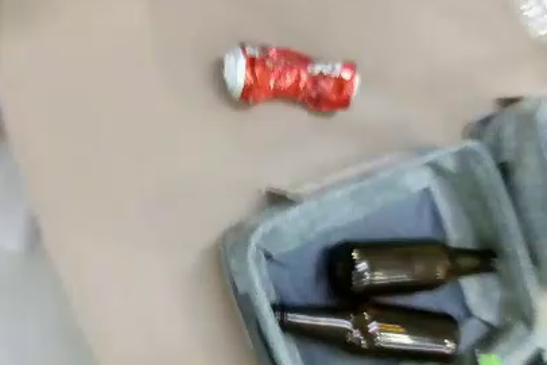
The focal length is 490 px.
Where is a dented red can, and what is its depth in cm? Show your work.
Position in the image: (291, 78)
Edge pixels: (286, 102), (292, 49)
Apparent size = √((292 - 286)² + (102 - 49)²) = 53 px
Real size ≈ 5.1 cm
Distance from the camera = focal length × real size / apparent size = 490 × 5.1 / 53 = 47.2 cm
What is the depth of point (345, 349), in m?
0.426
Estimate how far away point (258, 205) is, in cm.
45.7
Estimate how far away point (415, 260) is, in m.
0.433
